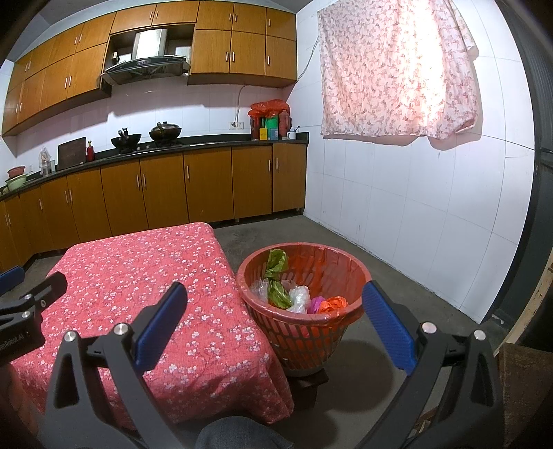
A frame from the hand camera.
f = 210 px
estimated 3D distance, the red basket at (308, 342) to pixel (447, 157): 1.1m.
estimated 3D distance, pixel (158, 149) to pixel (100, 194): 0.6m.
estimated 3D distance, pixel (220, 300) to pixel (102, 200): 1.7m.
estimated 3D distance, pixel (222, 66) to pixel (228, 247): 1.7m.
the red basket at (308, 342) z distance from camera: 0.3m.
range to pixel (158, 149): 1.5m.
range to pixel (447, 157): 0.8m.
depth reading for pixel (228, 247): 1.6m.
